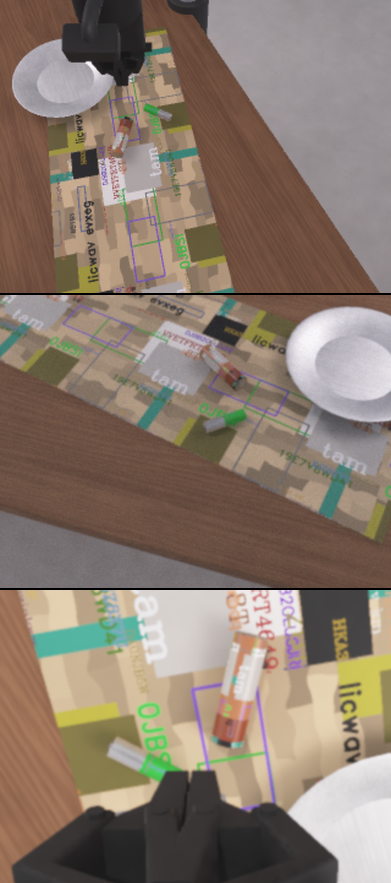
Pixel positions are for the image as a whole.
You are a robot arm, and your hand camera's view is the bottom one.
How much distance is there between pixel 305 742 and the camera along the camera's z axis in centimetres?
30.5

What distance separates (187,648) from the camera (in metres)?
0.286

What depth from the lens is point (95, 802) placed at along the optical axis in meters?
0.323

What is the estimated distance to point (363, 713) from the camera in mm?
297

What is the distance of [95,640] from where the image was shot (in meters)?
0.287

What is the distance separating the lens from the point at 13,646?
0.291 m

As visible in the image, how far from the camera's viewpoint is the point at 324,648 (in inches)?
11.17

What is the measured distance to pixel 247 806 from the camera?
0.321m
